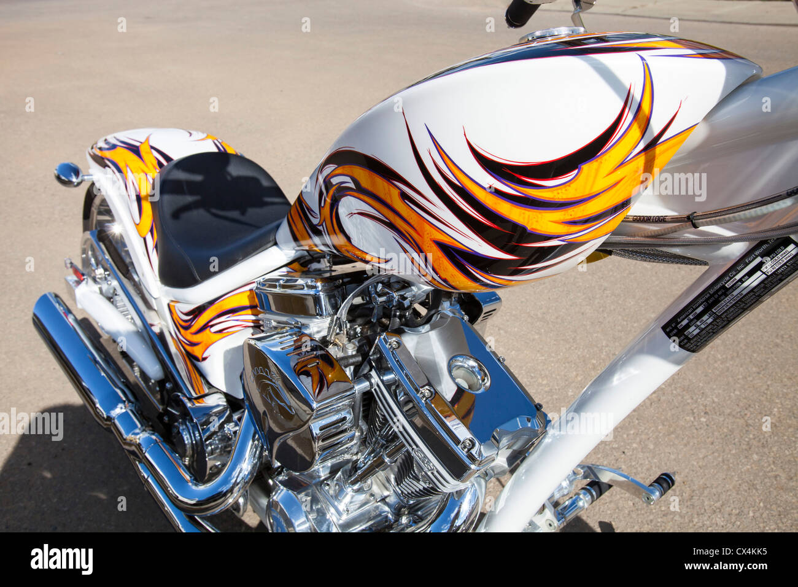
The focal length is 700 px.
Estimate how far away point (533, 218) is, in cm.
86.2
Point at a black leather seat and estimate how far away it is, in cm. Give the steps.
Pixel: (212, 215)
Endpoints: (158, 268), (262, 169)
Size in the image = √((262 − 158)² + (268 − 169)²) = 144 px
Actual size ≈ 29.2 cm
Distance = focal length × actual size ÷ size in the image = 700 × 29.2 ÷ 144 = 141.9 cm
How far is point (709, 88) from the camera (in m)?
0.815
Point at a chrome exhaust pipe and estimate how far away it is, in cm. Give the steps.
Pixel: (136, 429)
Endpoints: (34, 315), (226, 507)
Size in the image = √((226 − 34)² + (507 − 315)²) = 272 px
Actual size ≈ 52.7 cm
Distance = focal length × actual size ÷ size in the image = 700 × 52.7 ÷ 272 = 135.6 cm
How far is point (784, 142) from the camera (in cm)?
81.4
